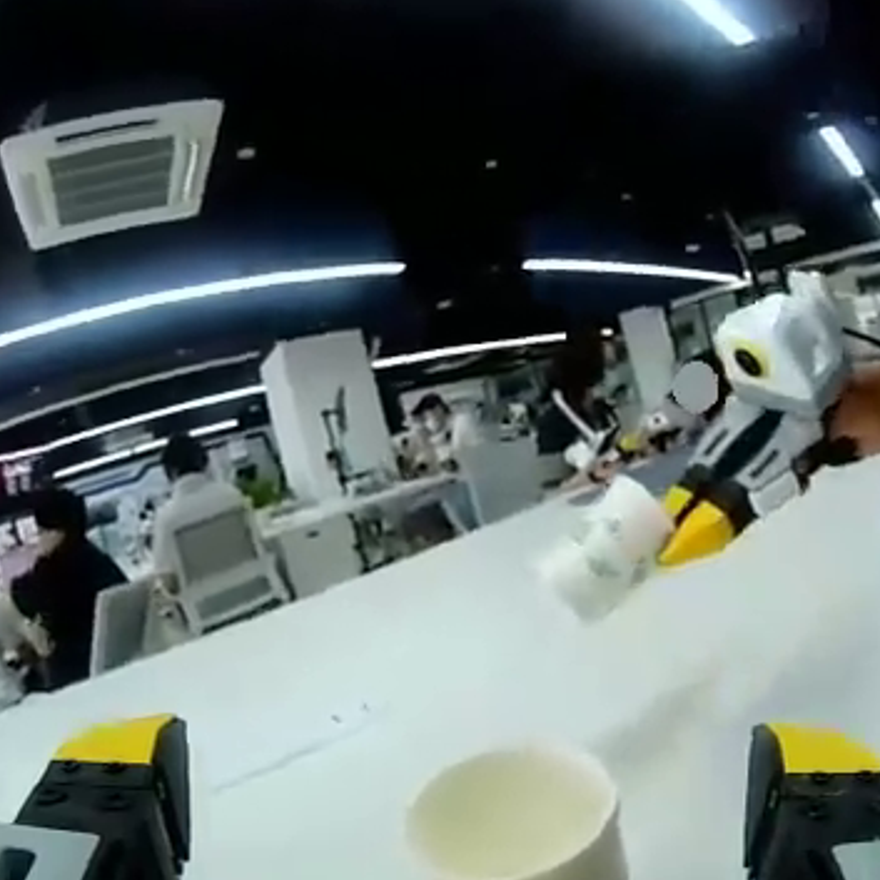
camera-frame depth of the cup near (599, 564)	12.4 inches.
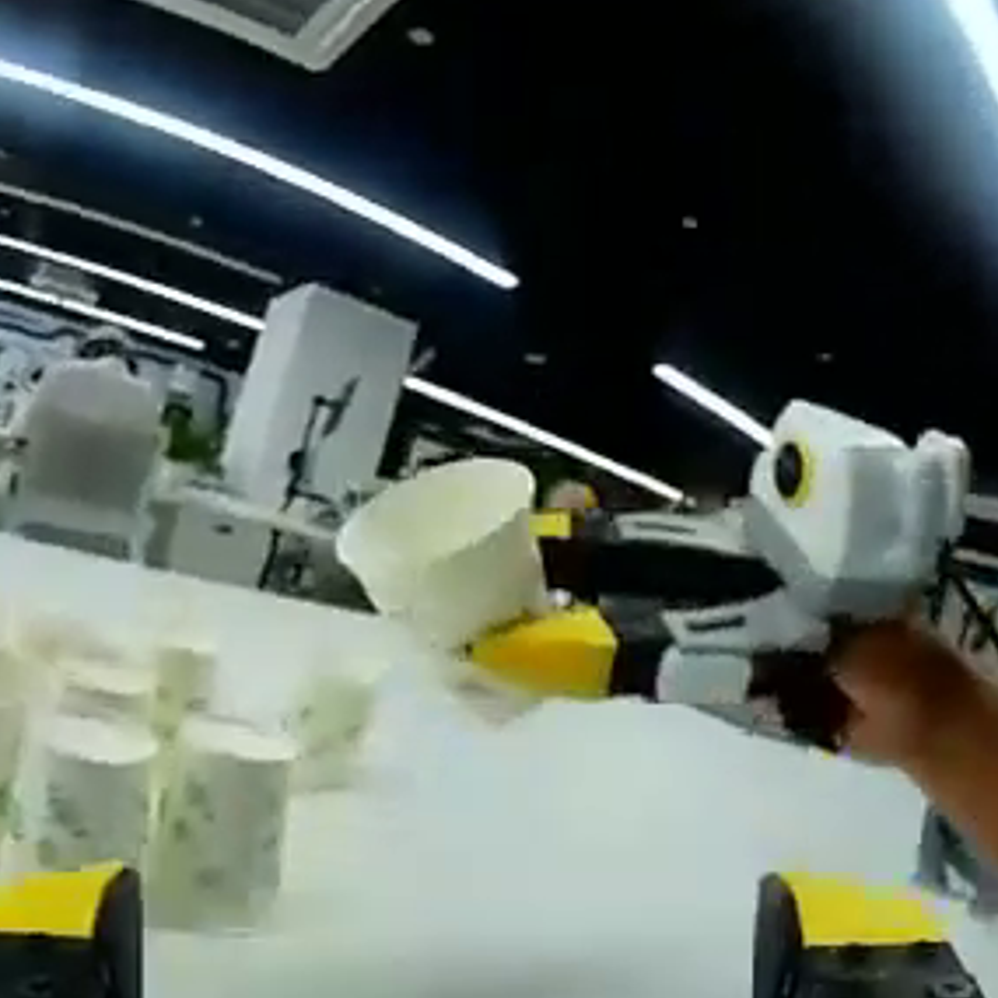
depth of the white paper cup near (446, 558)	9.6 inches.
